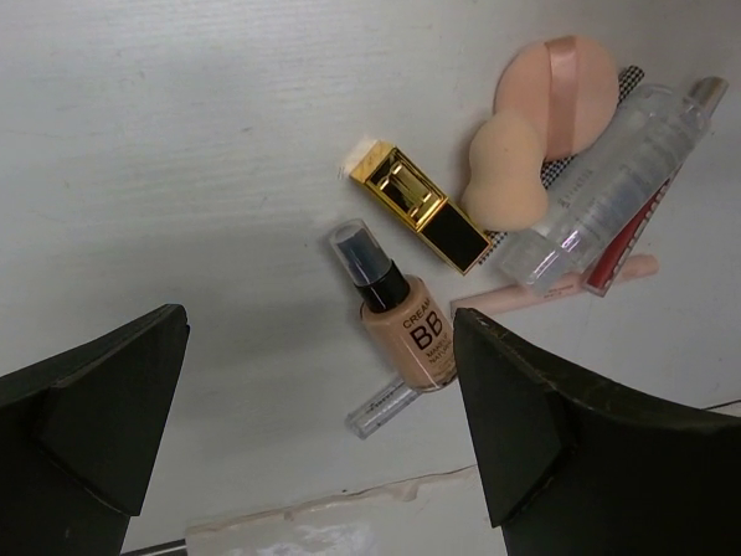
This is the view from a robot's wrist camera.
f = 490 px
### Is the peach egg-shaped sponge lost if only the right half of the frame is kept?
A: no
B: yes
A

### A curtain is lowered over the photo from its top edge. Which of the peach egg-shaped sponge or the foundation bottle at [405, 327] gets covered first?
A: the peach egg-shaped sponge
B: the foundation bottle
A

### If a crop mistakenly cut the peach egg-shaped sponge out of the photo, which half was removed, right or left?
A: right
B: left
A

